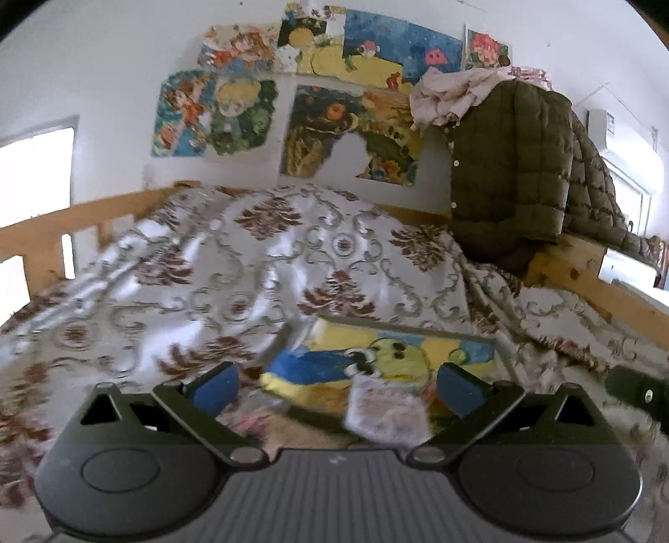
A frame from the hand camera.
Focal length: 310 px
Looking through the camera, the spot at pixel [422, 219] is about 117.3 centimeters away.
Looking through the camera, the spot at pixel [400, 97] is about 103.6 centimeters away.
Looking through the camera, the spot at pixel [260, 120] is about 102.6 centimeters away.
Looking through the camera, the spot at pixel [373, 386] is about 39.4 centimeters away.
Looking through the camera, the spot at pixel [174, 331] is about 41.6 centimeters away.
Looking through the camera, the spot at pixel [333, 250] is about 71.7 centimeters away.
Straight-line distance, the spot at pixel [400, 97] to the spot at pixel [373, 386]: 111.2 centimeters.
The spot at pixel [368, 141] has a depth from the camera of 109.6 centimeters.
